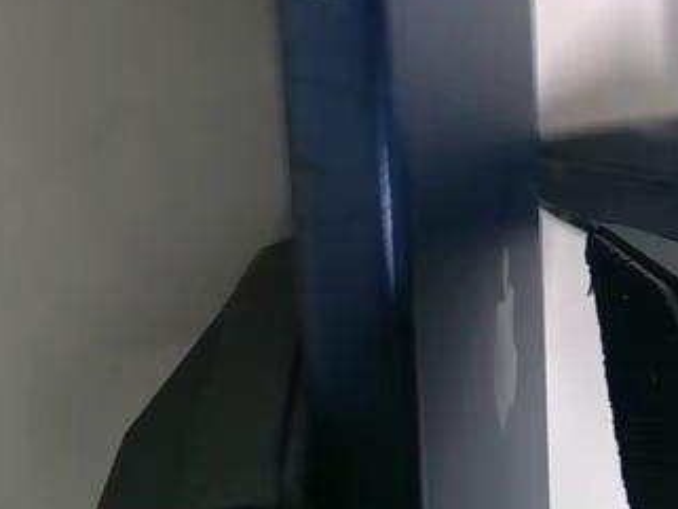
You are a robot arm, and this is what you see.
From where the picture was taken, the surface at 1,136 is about 7.8 cm away.
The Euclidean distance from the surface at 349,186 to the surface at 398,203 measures 0.4 cm.
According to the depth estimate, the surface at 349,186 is 6.0 cm from the camera.
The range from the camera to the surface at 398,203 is 6.1 cm.
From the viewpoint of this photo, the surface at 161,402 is 6.8 cm away.
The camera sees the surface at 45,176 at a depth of 8.0 cm.
